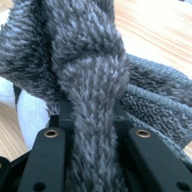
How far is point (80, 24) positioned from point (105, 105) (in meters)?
0.038

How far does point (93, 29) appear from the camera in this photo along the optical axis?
77 mm

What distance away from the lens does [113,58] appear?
0.082 m

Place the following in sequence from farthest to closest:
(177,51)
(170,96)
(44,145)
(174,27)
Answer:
(174,27) → (177,51) → (170,96) → (44,145)

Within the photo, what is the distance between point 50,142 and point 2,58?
1.90 inches

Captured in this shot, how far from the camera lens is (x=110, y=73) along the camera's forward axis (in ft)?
0.261

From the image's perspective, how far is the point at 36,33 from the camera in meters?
0.080

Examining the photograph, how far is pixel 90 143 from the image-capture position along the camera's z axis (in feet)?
0.229

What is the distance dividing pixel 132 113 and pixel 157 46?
229 millimetres

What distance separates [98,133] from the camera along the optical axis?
7.1cm

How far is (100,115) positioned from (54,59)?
1.45 inches

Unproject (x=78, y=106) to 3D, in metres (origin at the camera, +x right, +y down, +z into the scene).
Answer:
(-0.008, 0.005, 0.076)

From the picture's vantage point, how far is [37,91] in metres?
0.097

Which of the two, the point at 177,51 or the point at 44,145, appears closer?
the point at 44,145

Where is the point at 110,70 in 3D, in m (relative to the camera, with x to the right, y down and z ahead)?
(0.006, -0.011, 0.080)

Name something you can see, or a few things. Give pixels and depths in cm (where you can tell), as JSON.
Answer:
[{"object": "grey fuzzy cloth", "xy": [83, 80], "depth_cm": 7.8}, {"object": "plush panda", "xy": [31, 116]}]

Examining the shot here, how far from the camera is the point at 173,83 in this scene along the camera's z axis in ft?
0.375
